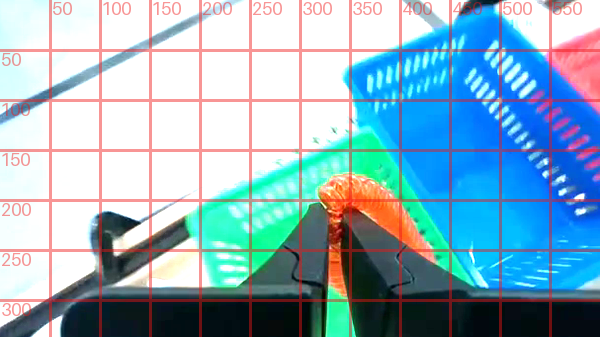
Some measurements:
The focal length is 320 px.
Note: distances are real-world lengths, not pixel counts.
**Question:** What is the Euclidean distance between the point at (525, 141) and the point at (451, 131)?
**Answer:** 1.9 in

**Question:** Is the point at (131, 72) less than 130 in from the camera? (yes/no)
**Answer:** yes

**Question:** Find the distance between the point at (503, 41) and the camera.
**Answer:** 7.9 in

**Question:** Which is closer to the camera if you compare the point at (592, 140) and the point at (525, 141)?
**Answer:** the point at (592, 140)

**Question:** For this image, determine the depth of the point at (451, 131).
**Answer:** 9.1 in

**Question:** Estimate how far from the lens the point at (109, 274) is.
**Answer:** 12.9 in

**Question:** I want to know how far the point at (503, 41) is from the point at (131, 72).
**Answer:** 68.1 in

